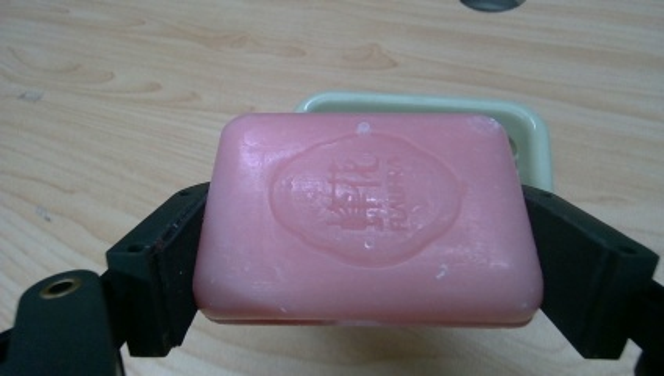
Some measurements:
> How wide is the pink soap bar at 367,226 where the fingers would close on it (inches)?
about 1.9 inches
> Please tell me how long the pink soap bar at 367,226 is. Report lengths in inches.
about 2.8 inches
